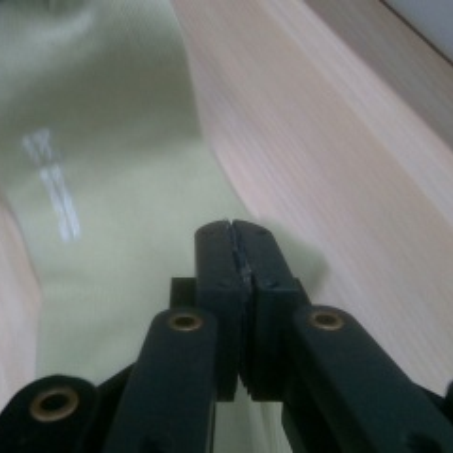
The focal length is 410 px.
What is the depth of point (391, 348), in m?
0.131
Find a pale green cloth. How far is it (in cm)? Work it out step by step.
Pixel: (63, 70)
Endpoints: (6, 194), (200, 129)
Apparent size = √((200 − 6)² + (194 − 129)²) = 205 px
Physical size ≈ 8.1 cm
Distance = focal length × physical size / apparent size = 410 × 8.1 / 205 = 16.2 cm
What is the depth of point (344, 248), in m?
0.147
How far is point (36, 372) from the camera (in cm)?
13.2
